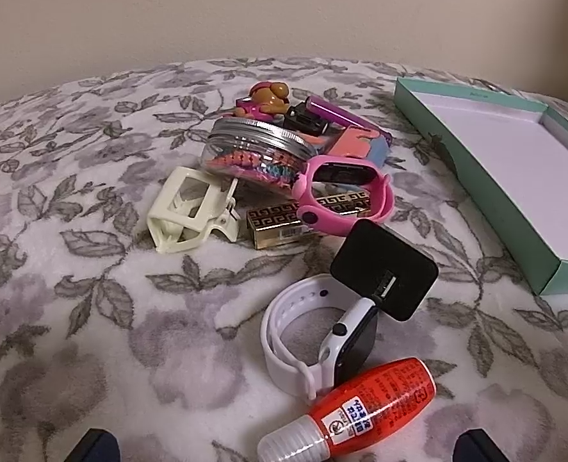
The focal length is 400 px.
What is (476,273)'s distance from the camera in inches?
8.67

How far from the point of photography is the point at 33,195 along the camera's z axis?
28.8cm

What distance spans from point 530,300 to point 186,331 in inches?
7.86

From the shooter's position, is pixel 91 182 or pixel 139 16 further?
pixel 139 16

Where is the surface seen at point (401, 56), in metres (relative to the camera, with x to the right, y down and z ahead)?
(0.182, -0.288, 0.568)

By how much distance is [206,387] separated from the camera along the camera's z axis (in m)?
0.160

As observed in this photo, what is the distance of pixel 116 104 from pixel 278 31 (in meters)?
0.266

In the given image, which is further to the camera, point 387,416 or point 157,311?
point 157,311

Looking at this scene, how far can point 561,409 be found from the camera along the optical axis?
0.147 m

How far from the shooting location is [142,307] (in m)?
0.195

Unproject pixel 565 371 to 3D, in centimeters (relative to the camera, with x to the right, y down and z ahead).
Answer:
(15.5, 6.6, 16.4)

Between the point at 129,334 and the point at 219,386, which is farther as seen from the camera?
the point at 129,334

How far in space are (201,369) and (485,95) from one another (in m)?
0.448

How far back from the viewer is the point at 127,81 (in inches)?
20.13

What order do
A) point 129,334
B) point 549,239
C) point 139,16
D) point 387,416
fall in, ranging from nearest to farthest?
point 387,416, point 129,334, point 549,239, point 139,16

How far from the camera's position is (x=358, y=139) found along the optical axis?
30.7cm

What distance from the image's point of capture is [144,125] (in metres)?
0.377

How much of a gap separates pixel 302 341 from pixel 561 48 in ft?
2.388

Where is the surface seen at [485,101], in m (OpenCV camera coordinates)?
(0.243, -0.173, 0.426)

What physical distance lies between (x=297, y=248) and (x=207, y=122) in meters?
0.203

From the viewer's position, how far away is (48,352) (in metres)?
0.172

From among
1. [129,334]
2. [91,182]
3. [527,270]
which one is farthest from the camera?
[91,182]

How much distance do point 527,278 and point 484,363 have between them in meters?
0.079
